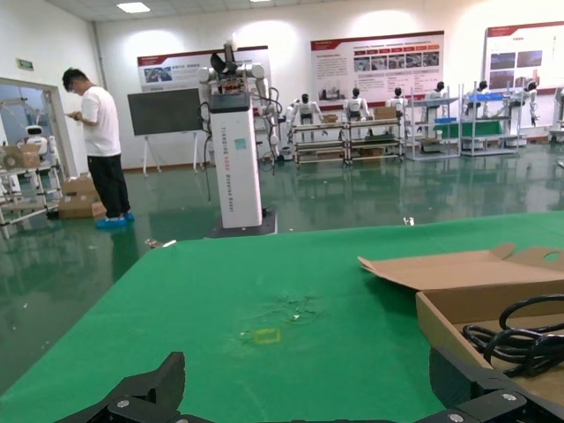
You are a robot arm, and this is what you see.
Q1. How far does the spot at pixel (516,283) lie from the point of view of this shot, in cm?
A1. 49.2 cm.

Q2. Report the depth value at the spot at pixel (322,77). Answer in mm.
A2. 6563 mm.

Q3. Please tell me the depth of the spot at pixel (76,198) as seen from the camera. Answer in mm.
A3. 4442 mm.

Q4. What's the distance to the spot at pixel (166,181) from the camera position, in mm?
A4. 5696 mm.

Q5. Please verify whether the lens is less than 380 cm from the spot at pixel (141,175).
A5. No.

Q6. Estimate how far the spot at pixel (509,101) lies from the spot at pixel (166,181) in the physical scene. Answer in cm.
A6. 595.2 cm.

